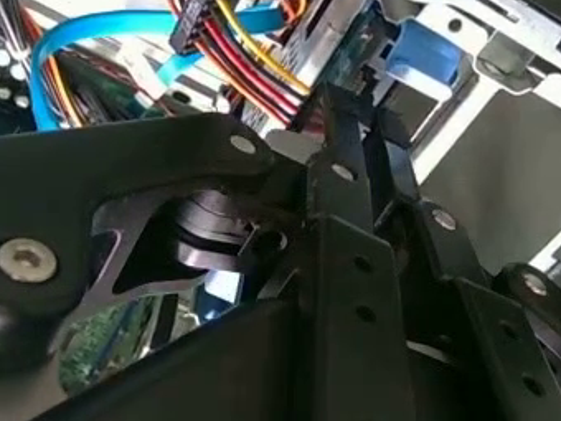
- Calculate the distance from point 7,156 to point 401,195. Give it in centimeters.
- Estimated: 7.3 cm.
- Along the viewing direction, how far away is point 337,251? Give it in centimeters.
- 9.1 cm or so.
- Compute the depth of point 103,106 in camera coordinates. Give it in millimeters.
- Point 103,106 sits about 268 mm away.
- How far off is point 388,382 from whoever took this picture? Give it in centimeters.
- Its depth is about 7.4 cm.
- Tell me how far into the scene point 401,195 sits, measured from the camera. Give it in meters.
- Point 401,195 sits about 0.127 m away.
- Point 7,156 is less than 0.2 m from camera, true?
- yes
